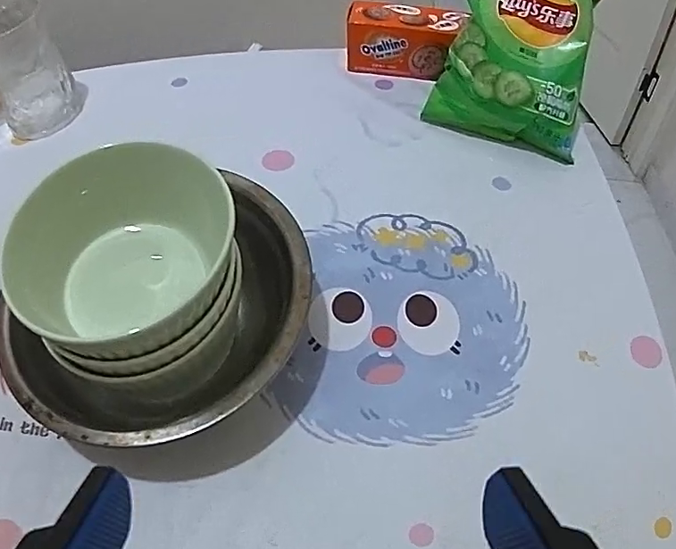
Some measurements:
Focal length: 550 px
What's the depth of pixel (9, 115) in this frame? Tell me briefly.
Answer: It's 42.5 centimeters away.
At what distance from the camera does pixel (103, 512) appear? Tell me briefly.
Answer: It's 9.3 centimeters away.
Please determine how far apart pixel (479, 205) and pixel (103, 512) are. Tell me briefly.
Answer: They're about 34.5 centimeters apart.
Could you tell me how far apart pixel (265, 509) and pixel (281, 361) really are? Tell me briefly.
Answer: I'd say 8.1 centimeters.
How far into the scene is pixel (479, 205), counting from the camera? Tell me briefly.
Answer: 38.9 centimeters or so.
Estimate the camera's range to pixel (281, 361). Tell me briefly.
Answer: 25.6 centimeters from the camera.
